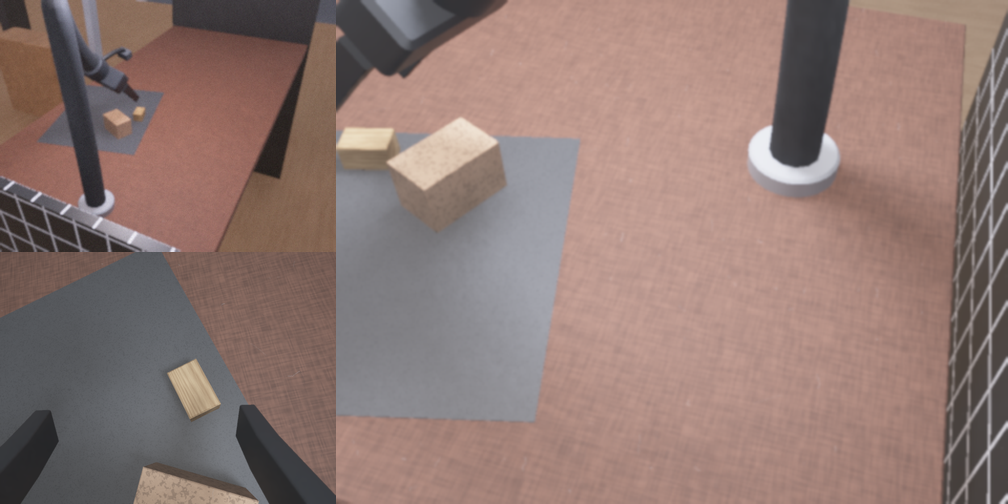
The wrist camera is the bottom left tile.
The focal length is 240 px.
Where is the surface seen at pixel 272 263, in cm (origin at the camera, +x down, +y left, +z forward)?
(-13.1, -11.9, 27.8)

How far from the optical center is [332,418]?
227mm

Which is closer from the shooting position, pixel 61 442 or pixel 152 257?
pixel 61 442

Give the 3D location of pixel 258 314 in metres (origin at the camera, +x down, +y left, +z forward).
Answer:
(-0.069, -0.098, 0.264)

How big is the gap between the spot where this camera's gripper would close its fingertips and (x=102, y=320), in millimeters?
191

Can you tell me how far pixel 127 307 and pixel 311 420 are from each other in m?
0.228

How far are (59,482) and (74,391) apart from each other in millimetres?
93

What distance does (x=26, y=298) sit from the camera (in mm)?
314

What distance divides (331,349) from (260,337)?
0.227 ft

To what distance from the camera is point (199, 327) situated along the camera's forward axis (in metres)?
0.269

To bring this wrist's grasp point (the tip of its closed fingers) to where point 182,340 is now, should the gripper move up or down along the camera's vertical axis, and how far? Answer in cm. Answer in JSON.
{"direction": "up", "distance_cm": 6.6}

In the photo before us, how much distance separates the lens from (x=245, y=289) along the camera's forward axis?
10.80 inches

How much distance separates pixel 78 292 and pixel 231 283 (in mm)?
186

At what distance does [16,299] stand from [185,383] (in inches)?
10.02

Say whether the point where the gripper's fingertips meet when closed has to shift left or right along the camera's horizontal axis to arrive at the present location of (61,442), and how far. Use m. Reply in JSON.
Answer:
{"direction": "left", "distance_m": 0.100}

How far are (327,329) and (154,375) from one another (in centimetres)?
18.4

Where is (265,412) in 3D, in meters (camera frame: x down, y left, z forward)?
(0.034, -0.094, 0.236)

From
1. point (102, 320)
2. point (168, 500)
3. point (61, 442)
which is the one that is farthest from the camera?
point (102, 320)

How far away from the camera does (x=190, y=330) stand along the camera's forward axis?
0.269 metres

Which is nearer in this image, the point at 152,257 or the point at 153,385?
the point at 153,385

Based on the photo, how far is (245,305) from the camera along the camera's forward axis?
26.9cm

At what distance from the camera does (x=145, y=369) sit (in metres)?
0.264

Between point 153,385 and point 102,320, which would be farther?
point 102,320

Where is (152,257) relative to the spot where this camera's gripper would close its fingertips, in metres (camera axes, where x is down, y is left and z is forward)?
(-0.175, 0.008, 0.167)

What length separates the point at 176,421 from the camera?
245 mm

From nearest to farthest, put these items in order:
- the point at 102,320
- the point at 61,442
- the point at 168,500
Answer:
the point at 168,500 < the point at 61,442 < the point at 102,320

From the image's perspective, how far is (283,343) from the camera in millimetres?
252
